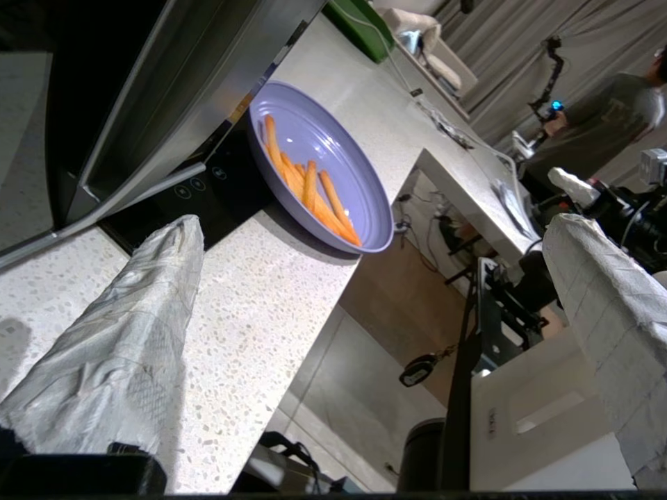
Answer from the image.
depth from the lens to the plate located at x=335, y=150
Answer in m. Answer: 0.512 meters
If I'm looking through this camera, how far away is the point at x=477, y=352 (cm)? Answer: 59.1 centimeters
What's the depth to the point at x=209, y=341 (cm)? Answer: 26.2 centimeters
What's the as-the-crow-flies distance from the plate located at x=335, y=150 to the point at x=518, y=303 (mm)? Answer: 406 millimeters
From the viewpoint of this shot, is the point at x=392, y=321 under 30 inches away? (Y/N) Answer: N
